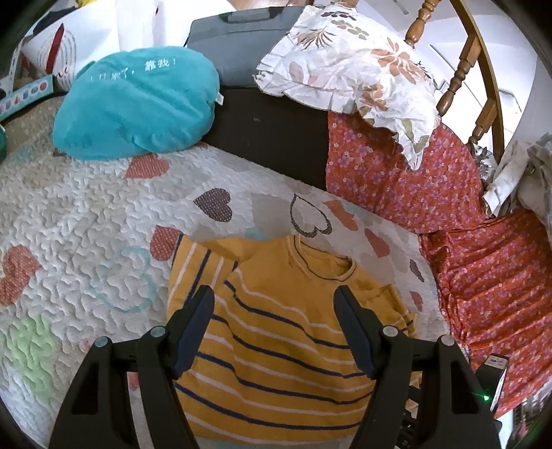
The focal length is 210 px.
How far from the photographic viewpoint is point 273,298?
9.03 inches

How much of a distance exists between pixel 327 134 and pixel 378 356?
0.505m

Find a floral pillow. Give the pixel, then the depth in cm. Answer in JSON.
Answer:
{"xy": [351, 65], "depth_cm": 31.3}

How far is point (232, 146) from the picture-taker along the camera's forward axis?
0.497 meters

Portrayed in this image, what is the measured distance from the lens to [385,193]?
1.817 feet

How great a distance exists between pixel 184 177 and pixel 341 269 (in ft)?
1.077

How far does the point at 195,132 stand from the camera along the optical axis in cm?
37.3

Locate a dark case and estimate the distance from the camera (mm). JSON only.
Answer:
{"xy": [272, 124], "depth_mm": 468}

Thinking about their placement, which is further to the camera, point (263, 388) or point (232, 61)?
point (232, 61)

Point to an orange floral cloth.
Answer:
[466, 224]

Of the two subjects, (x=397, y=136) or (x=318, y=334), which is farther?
(x=397, y=136)

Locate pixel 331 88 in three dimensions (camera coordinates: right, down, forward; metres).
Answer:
(0.112, -0.284, 0.341)

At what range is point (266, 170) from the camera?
512 millimetres

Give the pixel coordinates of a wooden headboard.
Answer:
(462,68)

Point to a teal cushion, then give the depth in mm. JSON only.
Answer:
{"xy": [138, 103], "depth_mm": 262}

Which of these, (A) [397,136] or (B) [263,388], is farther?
(A) [397,136]

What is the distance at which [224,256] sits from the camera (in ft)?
0.893

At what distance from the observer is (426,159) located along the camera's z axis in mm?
460

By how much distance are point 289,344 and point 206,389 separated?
95 millimetres

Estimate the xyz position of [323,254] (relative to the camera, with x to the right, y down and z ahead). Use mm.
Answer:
(85, 39, 359)

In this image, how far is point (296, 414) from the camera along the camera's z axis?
158 millimetres

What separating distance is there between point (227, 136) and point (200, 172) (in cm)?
15.9
